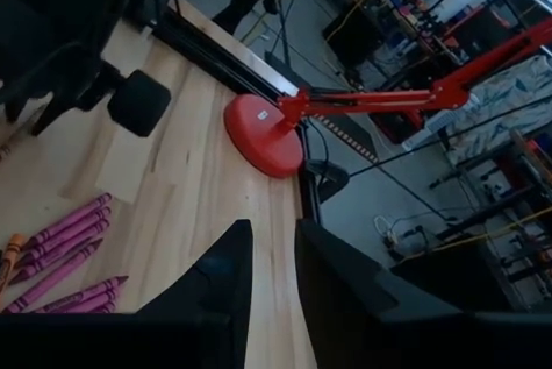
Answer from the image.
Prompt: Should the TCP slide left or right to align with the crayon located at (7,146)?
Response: Left.

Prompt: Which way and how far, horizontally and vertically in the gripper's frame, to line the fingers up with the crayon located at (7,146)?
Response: Left: 8.0 in, down: 1.4 in.

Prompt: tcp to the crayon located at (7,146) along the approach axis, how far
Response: Approx. 8.0 in.

